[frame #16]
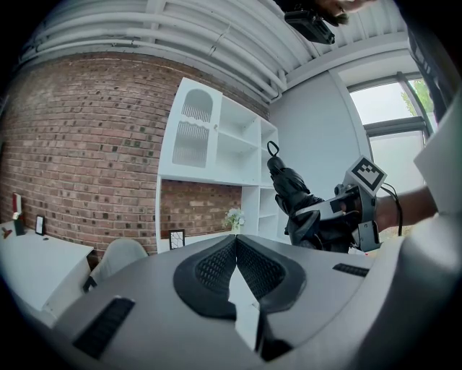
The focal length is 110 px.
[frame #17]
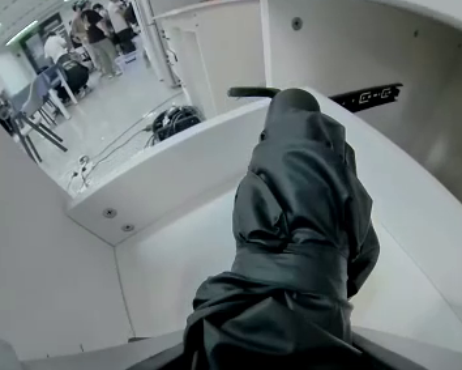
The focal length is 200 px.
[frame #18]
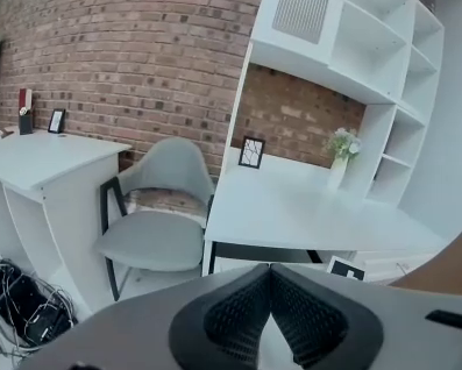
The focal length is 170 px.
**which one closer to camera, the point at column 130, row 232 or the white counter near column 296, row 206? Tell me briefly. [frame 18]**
I'd say the white counter near column 296, row 206.

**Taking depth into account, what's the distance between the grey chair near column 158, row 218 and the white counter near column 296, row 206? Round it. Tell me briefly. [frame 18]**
Close to 67 centimetres.

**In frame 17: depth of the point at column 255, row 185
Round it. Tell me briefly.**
I'd say 9 centimetres.

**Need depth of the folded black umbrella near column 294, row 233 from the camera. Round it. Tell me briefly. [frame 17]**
8 centimetres, roughly.

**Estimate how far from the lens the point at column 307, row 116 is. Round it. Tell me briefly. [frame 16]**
Approximately 105 centimetres.

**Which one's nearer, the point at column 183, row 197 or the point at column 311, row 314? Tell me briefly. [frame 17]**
It's the point at column 311, row 314.

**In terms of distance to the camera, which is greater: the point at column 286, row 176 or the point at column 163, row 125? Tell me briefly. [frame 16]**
I'd go with the point at column 163, row 125.

